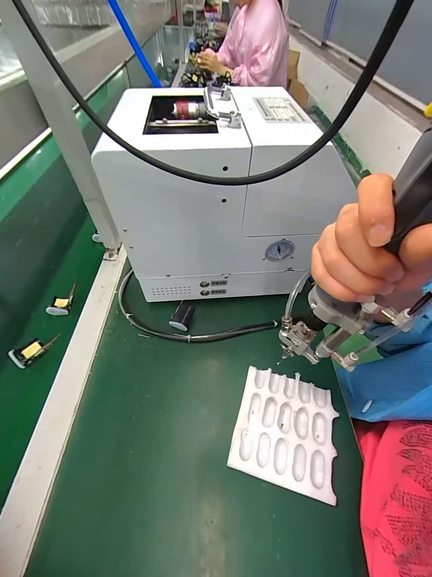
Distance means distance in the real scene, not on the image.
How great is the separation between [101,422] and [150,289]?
0.21 metres

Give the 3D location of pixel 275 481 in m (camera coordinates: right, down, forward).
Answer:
(0.073, 0.238, 0.295)

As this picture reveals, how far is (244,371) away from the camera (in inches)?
15.25

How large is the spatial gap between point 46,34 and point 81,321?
97.2 cm

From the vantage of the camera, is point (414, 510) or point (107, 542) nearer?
point (414, 510)

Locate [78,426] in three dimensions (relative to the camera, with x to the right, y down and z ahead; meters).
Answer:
(-0.193, 0.194, 0.337)

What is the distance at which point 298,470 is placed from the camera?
302mm

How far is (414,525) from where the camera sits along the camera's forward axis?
20.7 centimetres

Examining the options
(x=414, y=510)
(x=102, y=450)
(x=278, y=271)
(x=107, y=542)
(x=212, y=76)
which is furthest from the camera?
(x=212, y=76)

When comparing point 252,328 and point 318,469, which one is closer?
point 318,469

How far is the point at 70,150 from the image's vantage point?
0.39 metres

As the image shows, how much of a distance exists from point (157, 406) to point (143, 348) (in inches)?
3.87

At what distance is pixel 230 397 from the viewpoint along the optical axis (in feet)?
1.19

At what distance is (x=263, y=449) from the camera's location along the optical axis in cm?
31.9

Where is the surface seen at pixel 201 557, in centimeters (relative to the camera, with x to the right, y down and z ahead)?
(-1.6, 29.7, 26.5)

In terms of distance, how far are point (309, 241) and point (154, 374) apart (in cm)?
31.9

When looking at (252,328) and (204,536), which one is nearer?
(204,536)

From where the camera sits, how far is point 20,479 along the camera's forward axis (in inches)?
11.96

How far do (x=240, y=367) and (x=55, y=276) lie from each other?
17.04 inches

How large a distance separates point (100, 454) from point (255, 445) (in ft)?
0.68

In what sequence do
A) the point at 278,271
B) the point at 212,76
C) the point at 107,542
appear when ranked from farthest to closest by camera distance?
the point at 212,76 → the point at 278,271 → the point at 107,542

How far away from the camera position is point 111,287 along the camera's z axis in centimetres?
49.5

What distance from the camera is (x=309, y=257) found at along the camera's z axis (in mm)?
387
